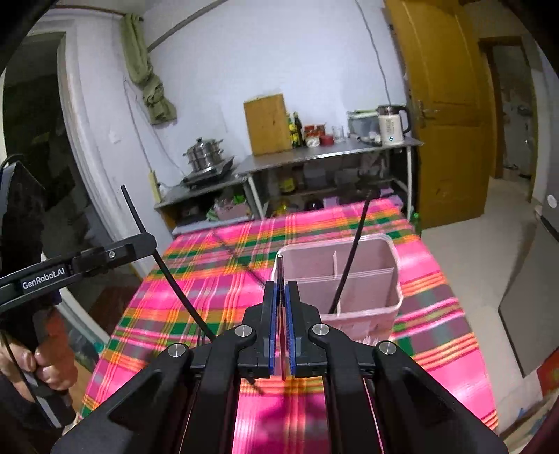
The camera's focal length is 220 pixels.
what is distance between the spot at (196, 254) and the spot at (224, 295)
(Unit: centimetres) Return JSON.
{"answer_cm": 23.2}
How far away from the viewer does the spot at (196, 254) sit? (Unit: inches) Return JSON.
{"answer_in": 24.3}
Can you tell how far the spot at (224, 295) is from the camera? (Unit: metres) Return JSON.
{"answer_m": 0.440}
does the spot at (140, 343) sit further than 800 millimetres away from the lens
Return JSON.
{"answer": false}
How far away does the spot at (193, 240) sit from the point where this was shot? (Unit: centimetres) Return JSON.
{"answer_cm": 70.6}
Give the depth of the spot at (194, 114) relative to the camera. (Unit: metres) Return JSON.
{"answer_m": 1.462}
